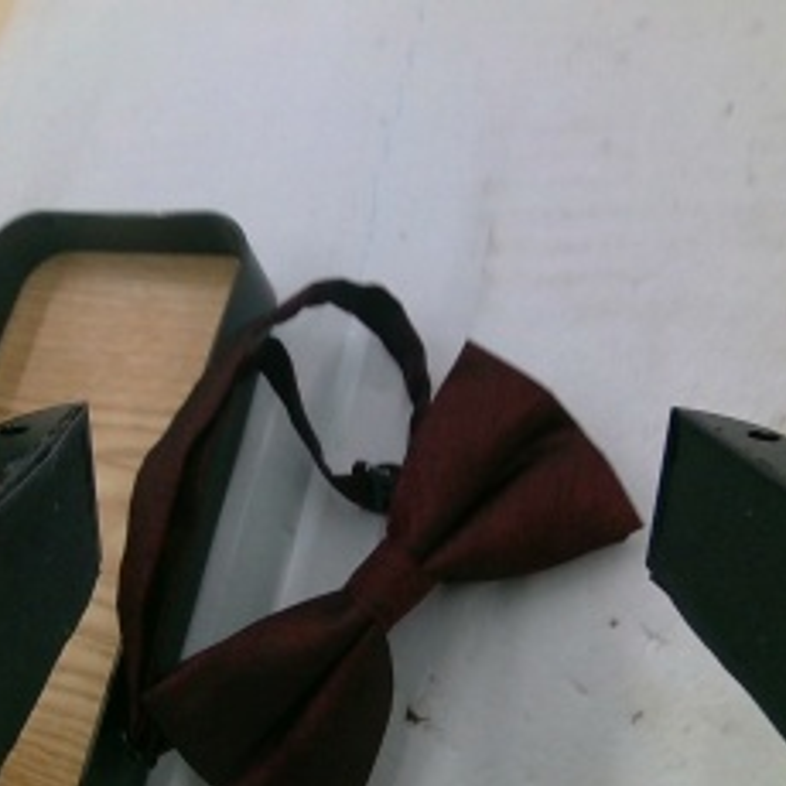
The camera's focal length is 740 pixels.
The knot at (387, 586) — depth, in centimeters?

16.7 centimeters

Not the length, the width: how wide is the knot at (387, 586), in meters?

0.014 meters

